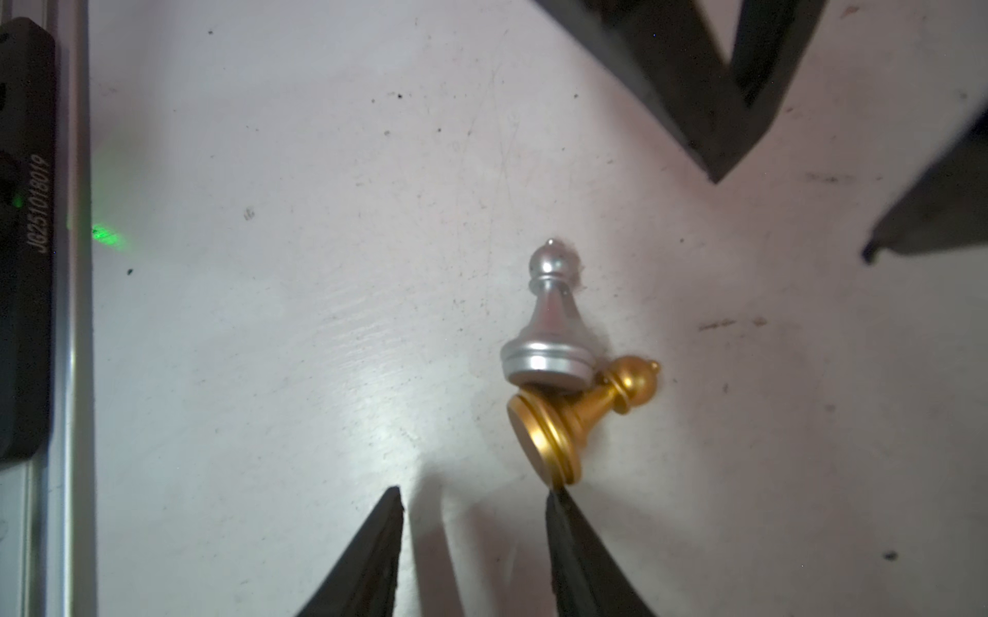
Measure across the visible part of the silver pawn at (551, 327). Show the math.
Real size ≈ 4.5 cm
Edges: (545, 385), (560, 243)
Size in pixels = √((560 - 545)² + (385 - 243)²) = 143 px
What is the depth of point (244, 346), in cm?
12.4
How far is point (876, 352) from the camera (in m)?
0.094
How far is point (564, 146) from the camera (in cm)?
12.1
